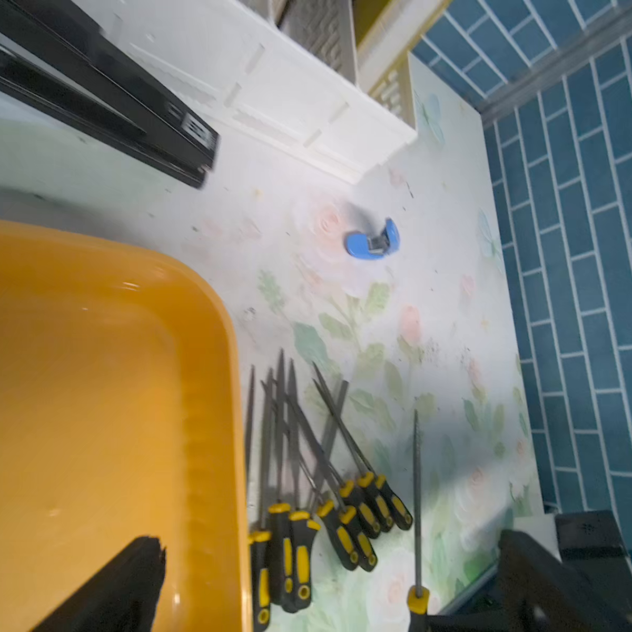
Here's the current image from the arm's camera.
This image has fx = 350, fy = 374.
How much lateral travel brings the tool tip in line with the shallow yellow-orange plastic storage box at (x=40, y=435)?
a: left by 15.9 cm
b: right by 15.9 cm
=> a
What is the depth gap between the gripper fingertips and the shallow yellow-orange plastic storage box at (x=40, y=435), along the approach direction only?
a: 3.3 cm
b: 5.4 cm
c: 8.9 cm
=> c
